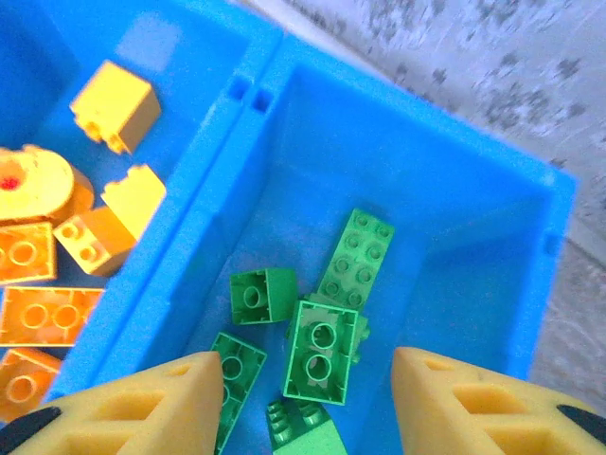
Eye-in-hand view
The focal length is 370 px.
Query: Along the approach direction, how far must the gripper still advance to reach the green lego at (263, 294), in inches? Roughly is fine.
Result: 4 in in the pointing direction.
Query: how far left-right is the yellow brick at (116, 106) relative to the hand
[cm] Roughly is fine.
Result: That's 11 cm to the left.
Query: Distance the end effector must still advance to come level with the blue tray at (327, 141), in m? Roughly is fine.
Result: 0.14 m or so.
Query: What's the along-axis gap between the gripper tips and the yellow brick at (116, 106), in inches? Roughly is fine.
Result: Still 6 in.
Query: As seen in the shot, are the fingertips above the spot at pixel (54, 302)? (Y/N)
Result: N.
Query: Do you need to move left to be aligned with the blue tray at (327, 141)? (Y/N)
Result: N
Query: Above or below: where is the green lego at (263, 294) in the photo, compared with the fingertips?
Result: The green lego at (263, 294) appears above the fingertips in the photo.
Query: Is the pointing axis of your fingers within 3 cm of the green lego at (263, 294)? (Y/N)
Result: N
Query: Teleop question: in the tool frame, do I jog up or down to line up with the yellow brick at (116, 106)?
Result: Move up.
